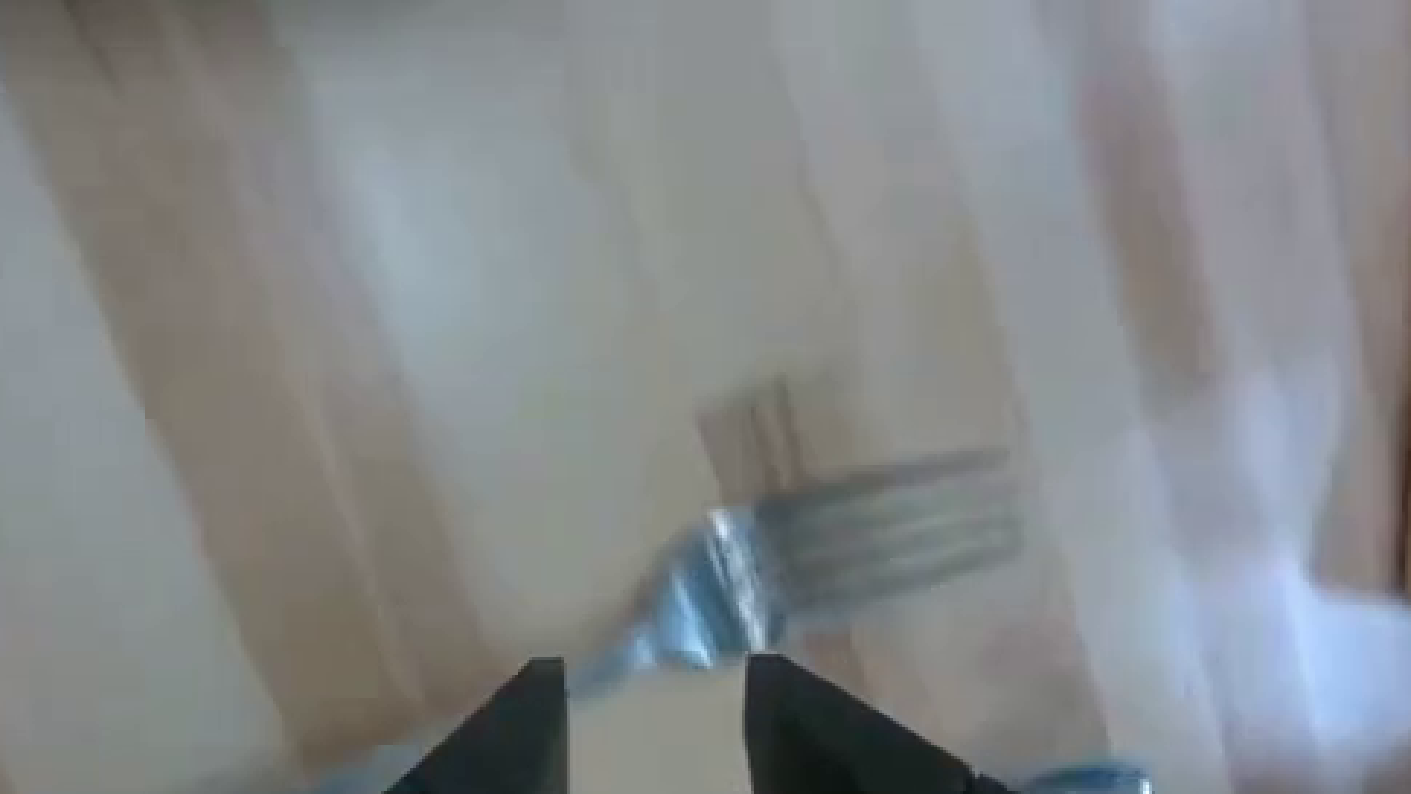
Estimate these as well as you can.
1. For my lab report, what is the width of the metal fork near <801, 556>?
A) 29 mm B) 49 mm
A
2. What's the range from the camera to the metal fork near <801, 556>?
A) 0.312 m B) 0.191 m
B
